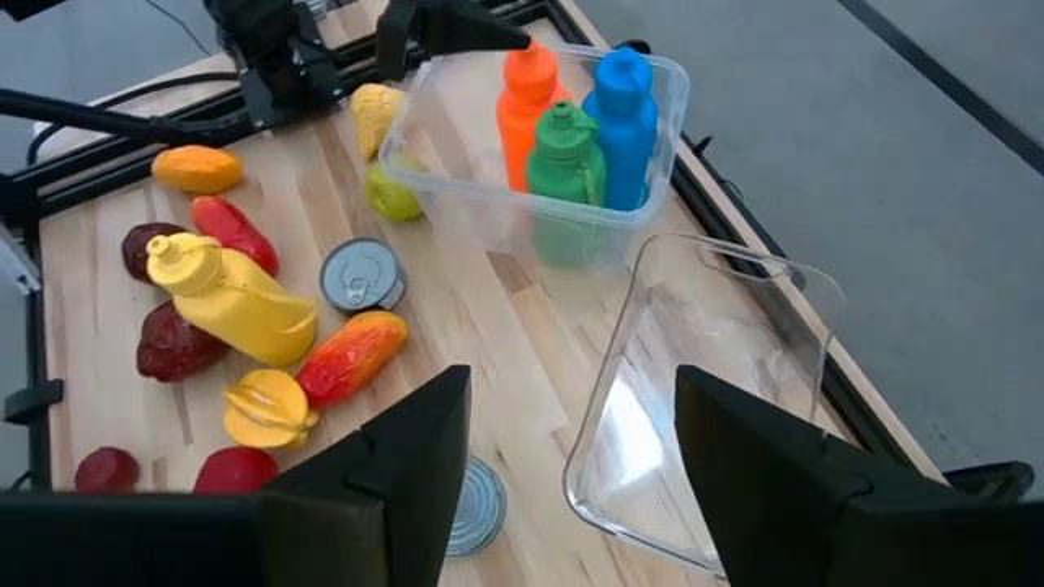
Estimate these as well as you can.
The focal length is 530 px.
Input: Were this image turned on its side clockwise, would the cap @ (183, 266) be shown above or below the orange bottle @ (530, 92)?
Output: Above.
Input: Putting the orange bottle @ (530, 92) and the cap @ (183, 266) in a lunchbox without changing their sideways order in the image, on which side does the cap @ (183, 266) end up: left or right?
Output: Left.
